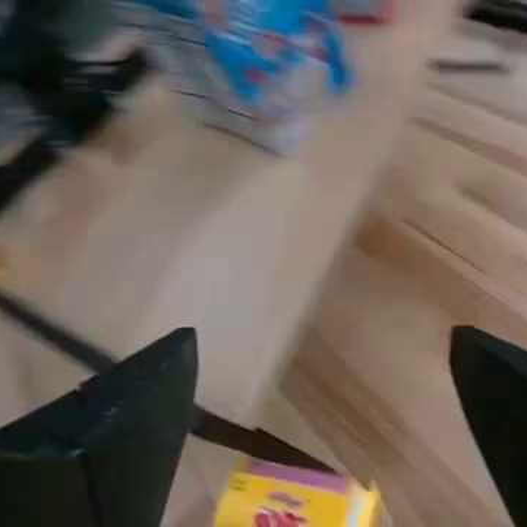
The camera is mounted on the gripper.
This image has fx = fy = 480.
Is the yellow cereal box at [277, 496] down or up from the blue cereal box at [248, 53] as it appears in the image?
down

Is the claw currently positioned right of the blue cereal box at [248, 53]? True or false?
true

Which direction, right or left, takes the gripper farther from the yellow cereal box at [277, 496]?
right

